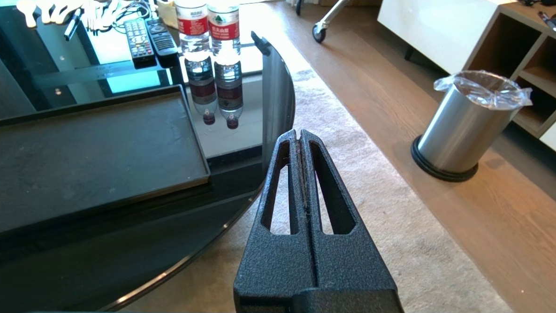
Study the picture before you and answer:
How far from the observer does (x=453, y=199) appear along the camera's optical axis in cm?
101.9

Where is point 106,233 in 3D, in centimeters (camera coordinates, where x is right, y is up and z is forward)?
(-22.5, -10.2, 39.5)

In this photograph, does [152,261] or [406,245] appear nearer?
[152,261]

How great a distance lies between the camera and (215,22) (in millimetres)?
618

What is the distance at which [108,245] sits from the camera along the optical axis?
1.263ft

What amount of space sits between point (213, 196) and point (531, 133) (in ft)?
3.893

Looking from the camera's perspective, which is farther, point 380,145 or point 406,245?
point 380,145

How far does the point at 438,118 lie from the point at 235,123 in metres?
0.767

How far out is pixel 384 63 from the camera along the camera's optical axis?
1.609 m

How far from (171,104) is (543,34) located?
3.780ft

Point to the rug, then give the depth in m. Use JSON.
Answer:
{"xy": [375, 209], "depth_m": 0.972}

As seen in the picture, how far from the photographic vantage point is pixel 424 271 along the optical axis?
84.2 cm

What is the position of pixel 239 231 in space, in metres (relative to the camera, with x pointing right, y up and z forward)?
(-0.114, -0.220, 0.890)

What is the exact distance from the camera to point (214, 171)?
0.472m

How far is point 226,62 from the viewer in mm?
670

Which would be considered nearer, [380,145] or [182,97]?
[182,97]

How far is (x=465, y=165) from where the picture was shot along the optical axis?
1.037 meters

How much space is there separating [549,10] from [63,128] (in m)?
1.449
